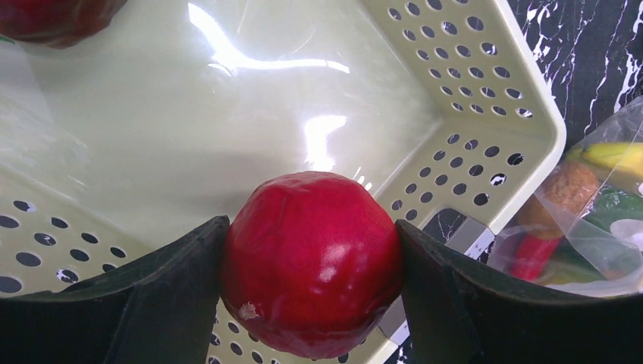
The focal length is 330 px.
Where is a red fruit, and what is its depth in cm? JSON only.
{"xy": [311, 267], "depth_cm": 10.2}
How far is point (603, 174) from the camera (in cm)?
25.2
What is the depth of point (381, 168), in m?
0.23
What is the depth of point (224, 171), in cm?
19.6
